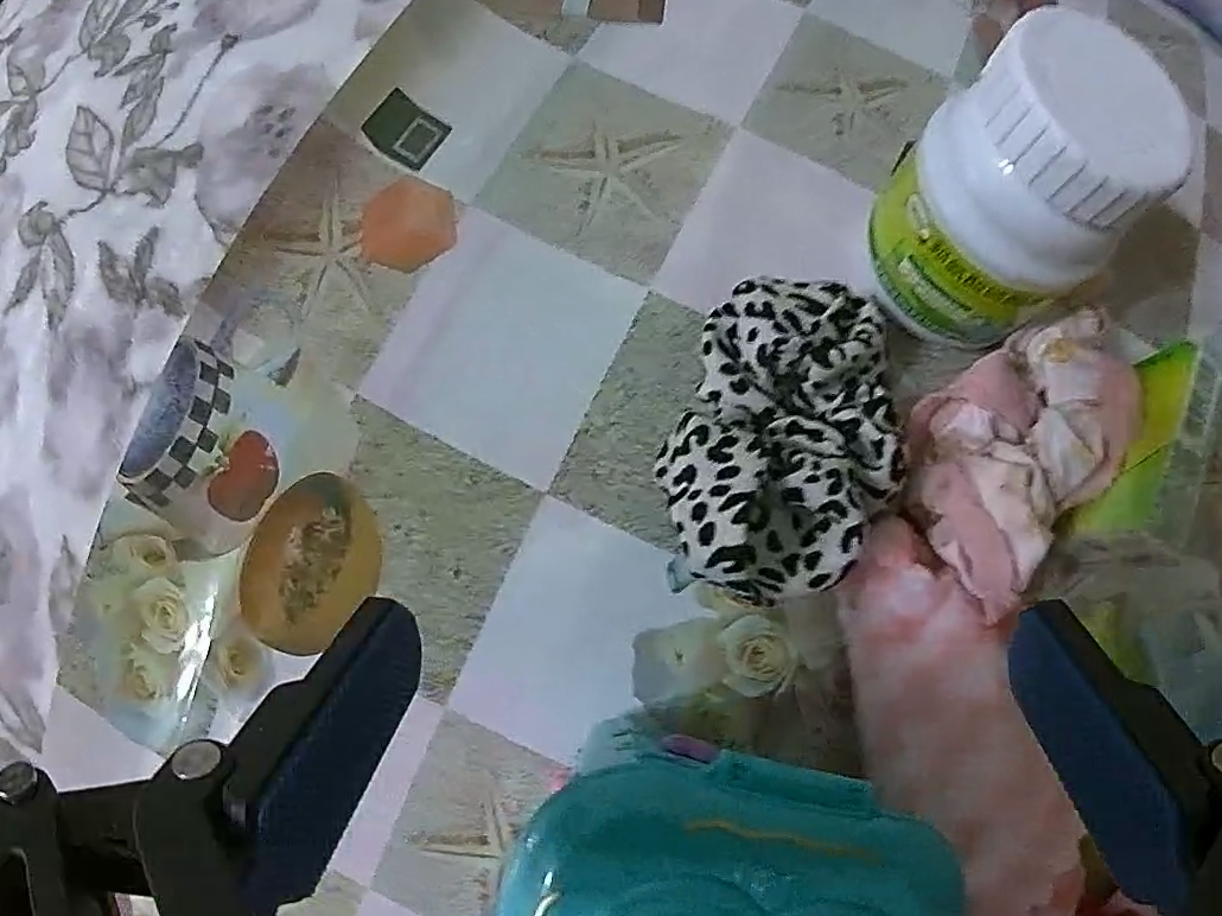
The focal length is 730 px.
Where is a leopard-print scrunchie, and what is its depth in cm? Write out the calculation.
Position in the image: (784, 440)
Endpoints: (682, 410), (902, 487)
Size in pixels = √((902 - 682)² + (487 - 410)²) = 233 px
Actual size ≈ 5.8 cm
Distance from the camera = focal length · actual size / size in pixels = 730 · 5.8 / 233 = 18.2 cm
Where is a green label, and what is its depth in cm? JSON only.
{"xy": [947, 259], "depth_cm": 17.4}
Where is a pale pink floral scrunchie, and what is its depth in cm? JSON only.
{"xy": [1022, 440], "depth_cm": 18.2}
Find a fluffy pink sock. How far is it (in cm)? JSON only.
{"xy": [950, 737], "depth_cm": 15.1}
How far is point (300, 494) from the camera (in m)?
0.182
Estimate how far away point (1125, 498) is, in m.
0.176
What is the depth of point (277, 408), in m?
0.184
